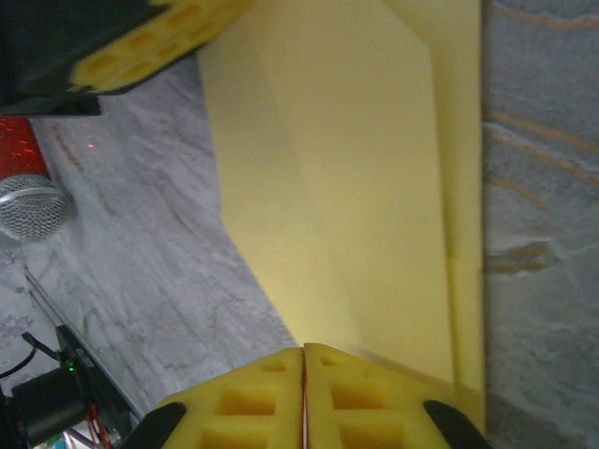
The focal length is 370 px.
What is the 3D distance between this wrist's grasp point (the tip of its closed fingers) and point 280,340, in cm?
4.6

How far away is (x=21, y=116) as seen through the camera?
0.099 meters

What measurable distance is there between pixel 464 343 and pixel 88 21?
0.108 meters

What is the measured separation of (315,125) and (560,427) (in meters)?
0.089

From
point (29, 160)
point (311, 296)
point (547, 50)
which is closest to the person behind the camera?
point (547, 50)

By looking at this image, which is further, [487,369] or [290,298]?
[290,298]

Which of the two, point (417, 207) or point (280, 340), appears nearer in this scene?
point (417, 207)

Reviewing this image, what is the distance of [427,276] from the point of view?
0.086m

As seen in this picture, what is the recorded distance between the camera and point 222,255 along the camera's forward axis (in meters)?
0.153

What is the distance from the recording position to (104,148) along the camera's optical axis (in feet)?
0.721

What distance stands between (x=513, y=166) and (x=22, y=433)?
0.452 metres

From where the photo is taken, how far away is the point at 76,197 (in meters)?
0.286

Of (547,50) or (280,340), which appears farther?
(280,340)

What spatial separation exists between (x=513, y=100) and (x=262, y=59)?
7.0 centimetres

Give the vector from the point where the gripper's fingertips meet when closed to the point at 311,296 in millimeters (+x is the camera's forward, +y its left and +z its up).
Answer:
(25, -2, 12)

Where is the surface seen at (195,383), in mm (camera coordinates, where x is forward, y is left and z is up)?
(204, 59, -89)

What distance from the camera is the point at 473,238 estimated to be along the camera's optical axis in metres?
0.078

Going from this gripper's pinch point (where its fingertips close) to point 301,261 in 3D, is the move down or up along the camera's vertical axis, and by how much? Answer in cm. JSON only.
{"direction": "up", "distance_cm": 2.4}

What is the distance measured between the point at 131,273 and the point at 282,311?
146 millimetres

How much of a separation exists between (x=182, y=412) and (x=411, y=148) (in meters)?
0.069

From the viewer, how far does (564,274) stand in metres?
0.068

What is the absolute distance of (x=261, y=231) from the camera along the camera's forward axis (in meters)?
0.129

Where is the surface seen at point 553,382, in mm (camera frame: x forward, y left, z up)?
(74, -52, -32)

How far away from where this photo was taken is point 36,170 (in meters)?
0.289

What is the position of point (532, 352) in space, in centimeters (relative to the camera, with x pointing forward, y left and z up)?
(7.5, -4.8, -2.7)

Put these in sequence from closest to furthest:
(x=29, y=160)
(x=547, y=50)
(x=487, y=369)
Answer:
(x=547, y=50) < (x=487, y=369) < (x=29, y=160)

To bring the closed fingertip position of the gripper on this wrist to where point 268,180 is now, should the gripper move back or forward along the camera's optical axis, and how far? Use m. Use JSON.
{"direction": "forward", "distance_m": 0.027}
